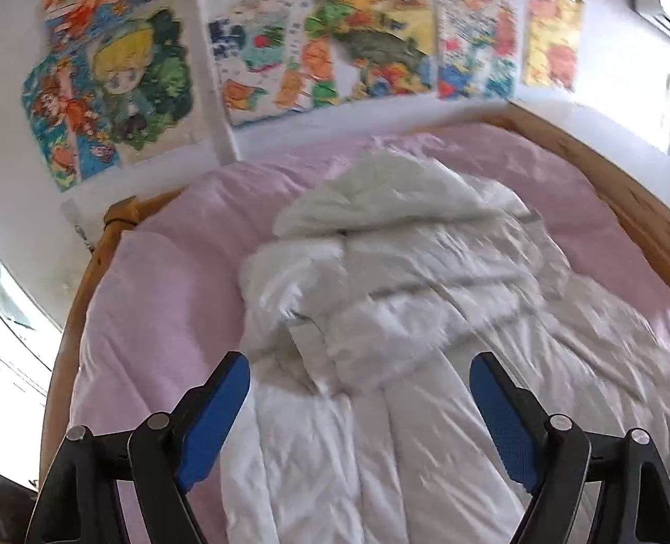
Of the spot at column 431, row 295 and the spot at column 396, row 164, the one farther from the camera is the spot at column 396, row 164.
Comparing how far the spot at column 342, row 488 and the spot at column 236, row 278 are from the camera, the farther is the spot at column 236, row 278.
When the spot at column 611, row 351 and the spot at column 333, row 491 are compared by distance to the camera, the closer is the spot at column 333, row 491.
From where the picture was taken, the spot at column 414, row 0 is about twenty-one inches away.
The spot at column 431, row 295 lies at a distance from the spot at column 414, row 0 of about twenty-eight inches.
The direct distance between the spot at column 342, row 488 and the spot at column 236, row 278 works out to thirteen inches.
